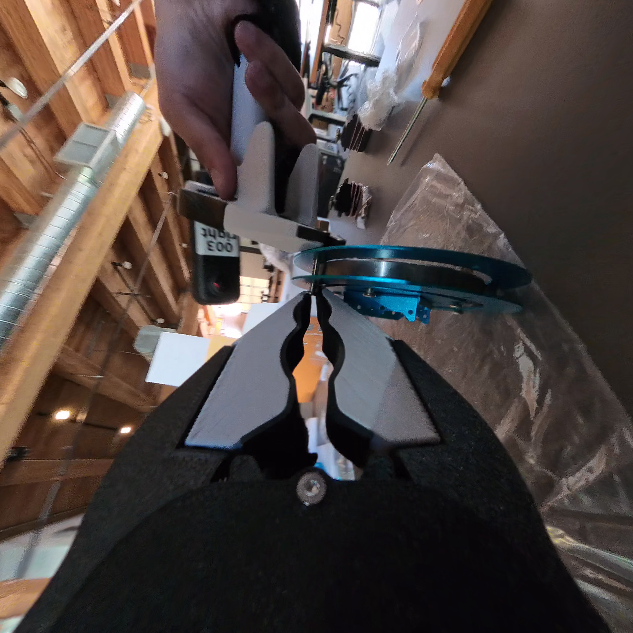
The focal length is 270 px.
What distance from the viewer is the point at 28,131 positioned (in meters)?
2.727

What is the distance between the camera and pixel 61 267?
8.811 ft

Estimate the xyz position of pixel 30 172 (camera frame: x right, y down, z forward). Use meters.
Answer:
(-2.832, -1.423, 2.626)

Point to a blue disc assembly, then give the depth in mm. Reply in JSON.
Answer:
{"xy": [411, 270], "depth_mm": 100}

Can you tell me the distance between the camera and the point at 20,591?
1.717m

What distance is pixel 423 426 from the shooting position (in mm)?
67

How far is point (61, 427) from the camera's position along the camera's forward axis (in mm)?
3741

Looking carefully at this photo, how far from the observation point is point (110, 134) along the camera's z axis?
294.5 cm

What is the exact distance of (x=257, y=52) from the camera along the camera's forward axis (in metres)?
0.143

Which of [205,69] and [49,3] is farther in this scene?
[49,3]

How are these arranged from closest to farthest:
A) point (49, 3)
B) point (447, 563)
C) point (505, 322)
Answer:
point (447, 563) → point (505, 322) → point (49, 3)

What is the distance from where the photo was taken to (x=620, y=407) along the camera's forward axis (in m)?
0.099

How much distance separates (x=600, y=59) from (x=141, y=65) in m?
6.211

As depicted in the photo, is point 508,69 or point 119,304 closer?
point 508,69

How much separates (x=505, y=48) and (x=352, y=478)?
408 millimetres

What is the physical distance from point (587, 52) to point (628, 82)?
3.2 cm

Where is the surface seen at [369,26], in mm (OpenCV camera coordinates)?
(618, -3405, 3122)

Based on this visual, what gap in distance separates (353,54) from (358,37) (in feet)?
7.441
